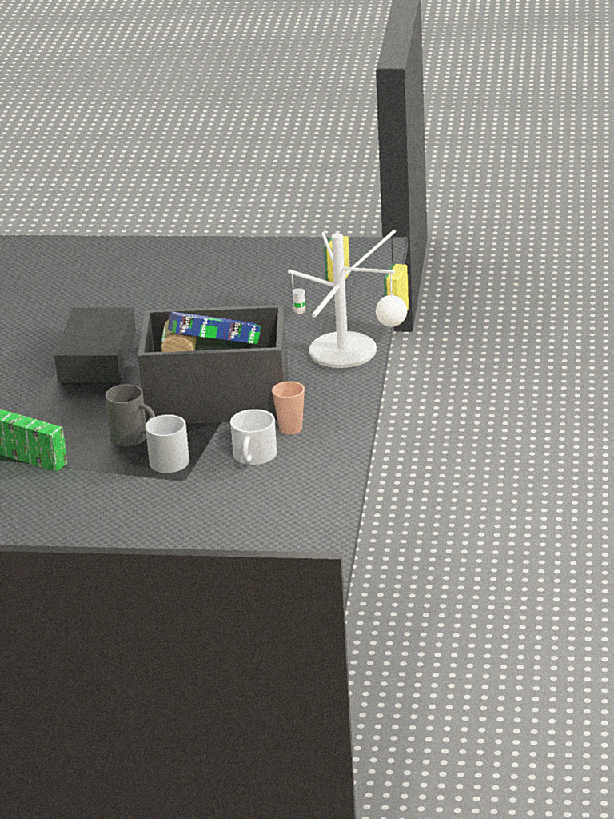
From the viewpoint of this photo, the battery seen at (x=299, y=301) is 4.91 m away.
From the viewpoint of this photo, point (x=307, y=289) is 5.26 m away.
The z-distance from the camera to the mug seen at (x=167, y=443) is 4.56 m.
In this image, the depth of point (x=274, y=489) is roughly 4.52 m.
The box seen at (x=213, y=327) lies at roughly 4.73 m from the camera.
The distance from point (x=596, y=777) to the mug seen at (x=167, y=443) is 1.18 m.
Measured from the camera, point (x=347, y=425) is 4.72 m away.
